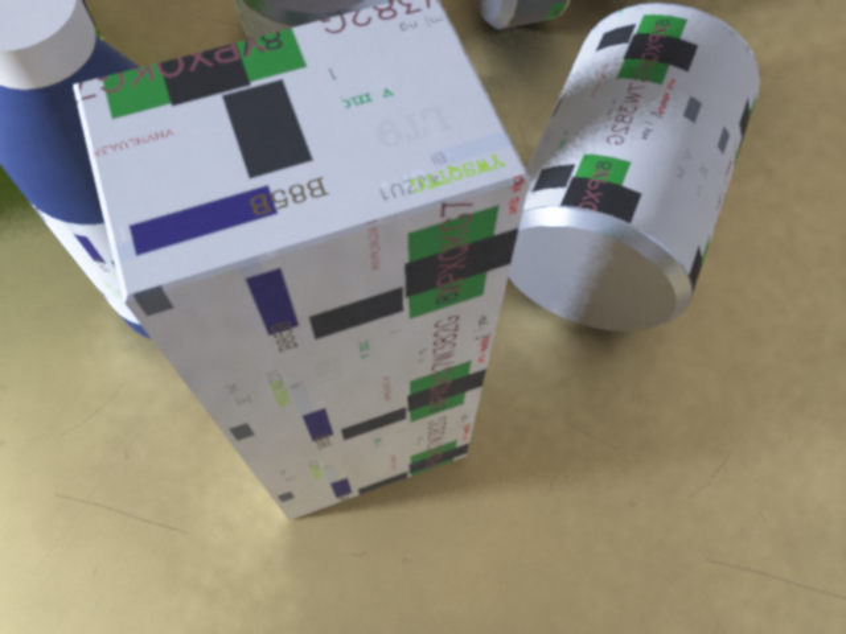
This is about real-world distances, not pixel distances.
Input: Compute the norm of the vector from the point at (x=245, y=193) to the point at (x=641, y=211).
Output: Approximately 6.4 in.
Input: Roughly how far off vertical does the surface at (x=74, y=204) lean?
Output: Approximately 0 degrees.
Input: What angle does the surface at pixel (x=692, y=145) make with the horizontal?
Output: Approximately 26 degrees.
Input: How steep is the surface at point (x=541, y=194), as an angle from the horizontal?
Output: Approximately 43 degrees.
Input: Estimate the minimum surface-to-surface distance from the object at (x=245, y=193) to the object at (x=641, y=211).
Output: Approximately 1.5 in.
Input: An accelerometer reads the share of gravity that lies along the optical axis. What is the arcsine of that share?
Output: Approximately 65 degrees.
